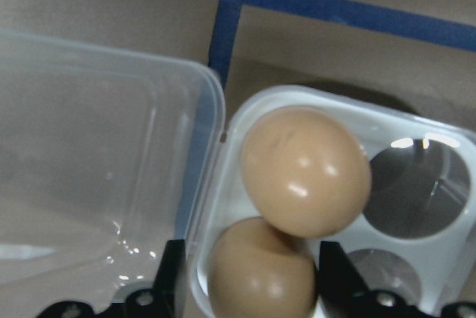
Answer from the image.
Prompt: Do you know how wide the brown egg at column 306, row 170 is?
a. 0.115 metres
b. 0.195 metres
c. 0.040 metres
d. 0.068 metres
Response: c

